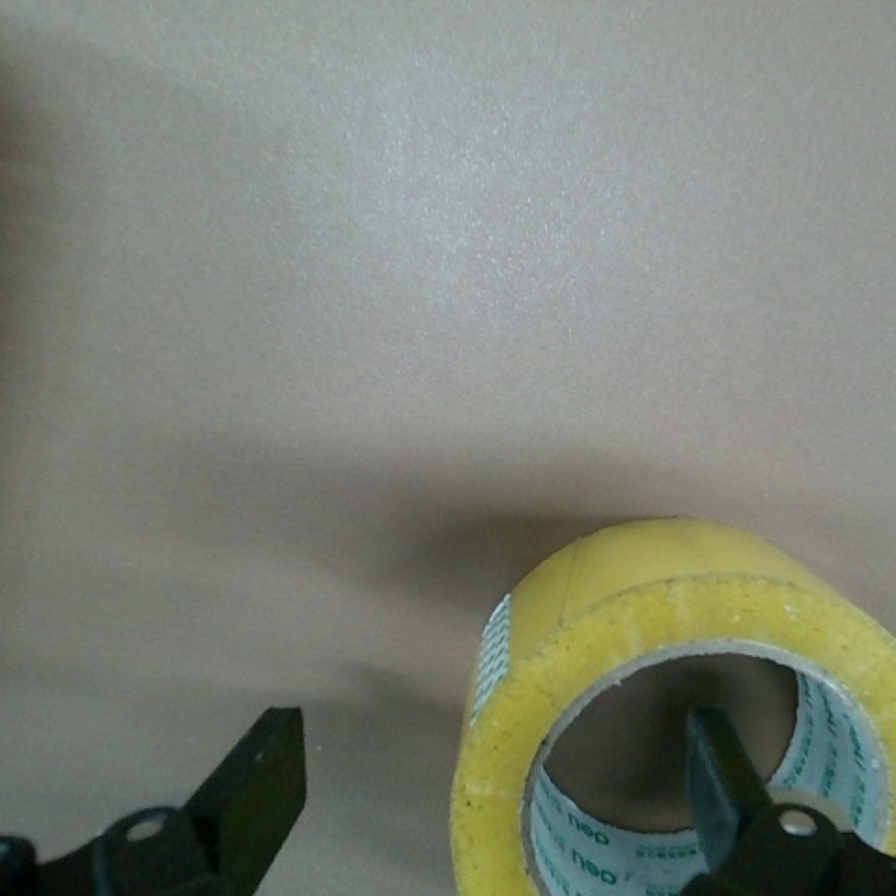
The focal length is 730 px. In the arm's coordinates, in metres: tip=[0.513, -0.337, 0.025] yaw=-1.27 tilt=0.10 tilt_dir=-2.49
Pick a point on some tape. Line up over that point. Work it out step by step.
Tape: at (650, 592)
Spot straight below the gripper: (496, 729)
Gap right in the picture ≈ 0.030 m
Gap up in the picture ≈ 0.042 m
Picture right, in the arm's axes = (cos(yaw), sin(yaw)) = (cos(-1.27), sin(-1.27)) = (0.296, -0.955)
Picture up, in the arm's axes = (-sin(yaw), cos(yaw)) = (0.955, 0.296)
Move = gap right × picture right + gap up × picture up = 0.030 × (0.296, -0.955) + 0.042 × (0.955, 0.296) = (0.049, -0.016) m
Target = tip + move = (0.513, -0.337) + (0.049, -0.016) = (0.562, -0.353) m
Length of the move = √(0.049² + (-0.016)²) = 0.052 m
Lined up before moving (within 0.02 m)? 0.052 ≥ 0.02, so no
